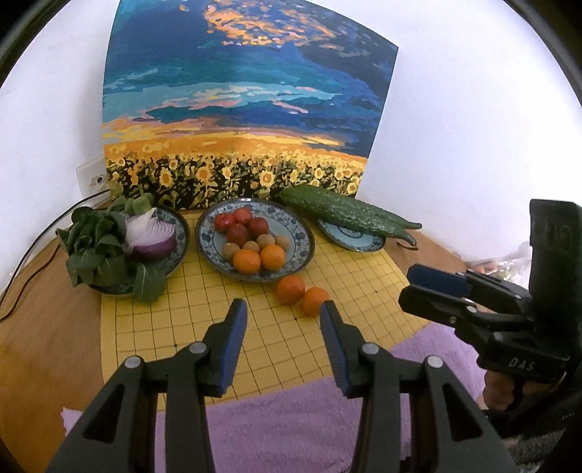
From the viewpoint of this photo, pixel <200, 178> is 33.6cm away.
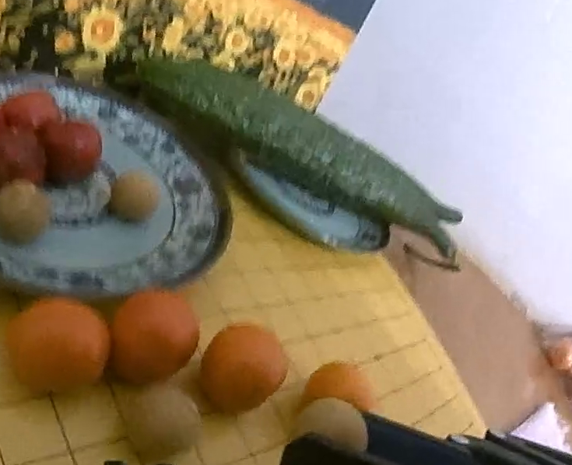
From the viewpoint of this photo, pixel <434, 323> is 36.5cm away.
